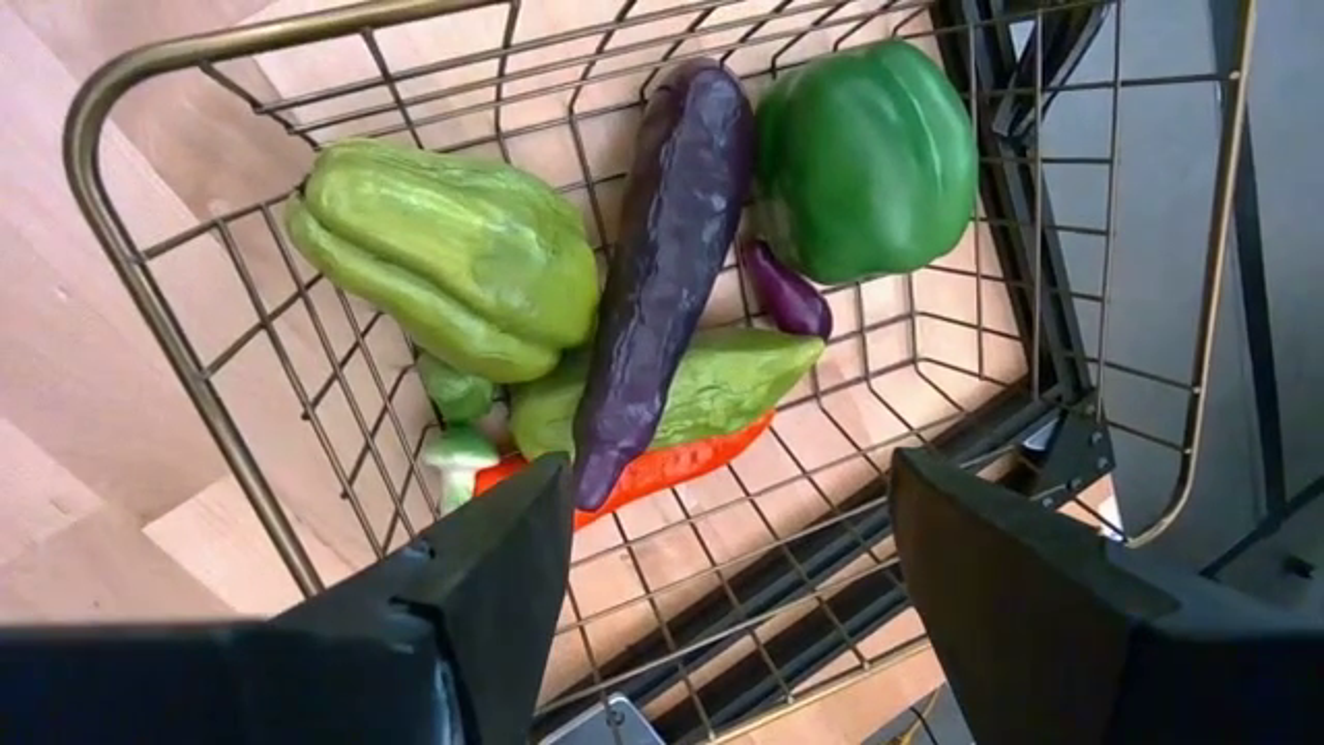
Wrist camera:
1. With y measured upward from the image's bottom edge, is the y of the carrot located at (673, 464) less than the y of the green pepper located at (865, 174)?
yes
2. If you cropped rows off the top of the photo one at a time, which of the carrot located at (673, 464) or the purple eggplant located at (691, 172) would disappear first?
the purple eggplant
